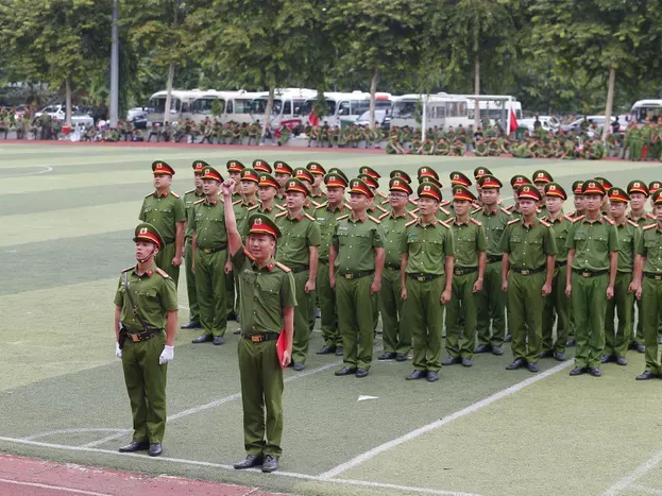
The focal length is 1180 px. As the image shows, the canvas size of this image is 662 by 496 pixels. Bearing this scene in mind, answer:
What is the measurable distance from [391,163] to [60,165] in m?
10.6

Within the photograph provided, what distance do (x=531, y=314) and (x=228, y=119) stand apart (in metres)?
50.6

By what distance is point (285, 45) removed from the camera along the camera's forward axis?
4978 cm

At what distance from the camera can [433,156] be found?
42.4 meters

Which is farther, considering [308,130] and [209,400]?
[308,130]

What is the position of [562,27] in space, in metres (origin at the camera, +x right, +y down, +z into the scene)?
(8.62, -8.22, 43.83)

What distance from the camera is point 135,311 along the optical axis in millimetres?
8731

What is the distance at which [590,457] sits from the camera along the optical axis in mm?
8809

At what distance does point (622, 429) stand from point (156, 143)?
145ft

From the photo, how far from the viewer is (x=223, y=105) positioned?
202 ft

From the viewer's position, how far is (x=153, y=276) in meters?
8.86

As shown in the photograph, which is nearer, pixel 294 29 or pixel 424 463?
pixel 424 463

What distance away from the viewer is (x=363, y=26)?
160ft

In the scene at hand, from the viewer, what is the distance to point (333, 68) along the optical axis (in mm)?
53063

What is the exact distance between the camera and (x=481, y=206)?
42.4 feet

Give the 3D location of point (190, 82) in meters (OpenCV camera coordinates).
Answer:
(-8.56, -10.11, 71.86)

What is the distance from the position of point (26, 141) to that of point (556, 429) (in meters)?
46.0

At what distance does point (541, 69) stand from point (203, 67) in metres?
18.3

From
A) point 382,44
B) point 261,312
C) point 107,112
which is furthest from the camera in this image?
point 107,112

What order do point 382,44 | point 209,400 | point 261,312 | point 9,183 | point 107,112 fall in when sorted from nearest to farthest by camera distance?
point 261,312 → point 209,400 → point 9,183 → point 382,44 → point 107,112

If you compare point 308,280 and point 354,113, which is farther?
point 354,113

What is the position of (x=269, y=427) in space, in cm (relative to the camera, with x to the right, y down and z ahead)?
(-45, 130, 855)

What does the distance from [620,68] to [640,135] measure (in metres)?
4.24
